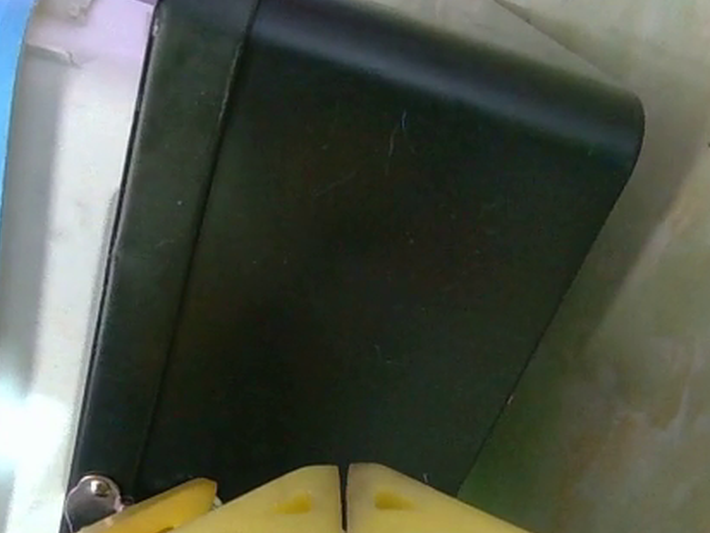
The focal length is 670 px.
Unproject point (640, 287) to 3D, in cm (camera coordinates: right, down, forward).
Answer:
(7.0, 0.5, 16.8)

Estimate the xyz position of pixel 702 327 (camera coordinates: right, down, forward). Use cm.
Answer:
(7.6, 1.3, 15.0)

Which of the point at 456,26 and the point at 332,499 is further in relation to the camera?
the point at 456,26

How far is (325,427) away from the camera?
0.143 meters

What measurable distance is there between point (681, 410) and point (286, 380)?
0.289ft

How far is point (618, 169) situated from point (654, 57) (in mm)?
74

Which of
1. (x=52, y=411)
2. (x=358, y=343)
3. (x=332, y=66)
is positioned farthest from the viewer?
(x=52, y=411)

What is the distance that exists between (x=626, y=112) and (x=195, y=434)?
0.347ft

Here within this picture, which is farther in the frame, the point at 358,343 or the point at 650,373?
the point at 650,373

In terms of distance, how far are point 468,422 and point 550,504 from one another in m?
0.061

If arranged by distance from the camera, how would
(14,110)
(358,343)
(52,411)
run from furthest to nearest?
(52,411) > (14,110) > (358,343)

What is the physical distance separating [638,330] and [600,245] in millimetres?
27

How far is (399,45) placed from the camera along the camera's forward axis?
0.110 metres

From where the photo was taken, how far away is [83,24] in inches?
11.93

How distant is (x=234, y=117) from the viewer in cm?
11.1

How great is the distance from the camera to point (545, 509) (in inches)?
7.43

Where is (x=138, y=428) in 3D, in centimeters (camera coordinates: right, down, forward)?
(-4.6, 3.4, 14.1)

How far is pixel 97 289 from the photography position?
31.9 cm

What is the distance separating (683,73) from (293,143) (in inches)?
4.23

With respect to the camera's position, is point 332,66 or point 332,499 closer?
point 332,499

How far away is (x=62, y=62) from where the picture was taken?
0.263m

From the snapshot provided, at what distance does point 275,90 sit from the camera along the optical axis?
0.358 feet

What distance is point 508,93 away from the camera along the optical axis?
0.113 metres
